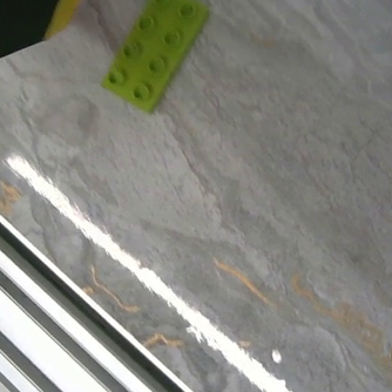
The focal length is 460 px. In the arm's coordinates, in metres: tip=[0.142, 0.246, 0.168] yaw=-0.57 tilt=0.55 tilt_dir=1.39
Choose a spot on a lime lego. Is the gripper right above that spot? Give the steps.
Lime lego: pixel (157, 46)
Where the gripper would land: (234, 251)
Error right in the image ≈ -0.035 m
Error up in the image ≈ 0.109 m
Image right, in the arm's axes = (cos(yaw), sin(yaw)) = (cos(-0.57), sin(-0.57)) = (0.842, -0.540)
Image up, in the arm's axes = (-sin(yaw), cos(yaw)) = (0.540, 0.842)
Move = error right * image right + error up * image up = -0.035 * (0.842, -0.540) + 0.109 * (0.540, 0.842) = (0.029, 0.111) m
New position = tip + move = (0.142, 0.246) + (0.029, 0.111) = (0.171, 0.357) m
Distance to move = sqrt(0.029^2 + 0.111^2) = 0.115 m
Lined up (within 0.02 m)? 0.115 >= 0.02, so no
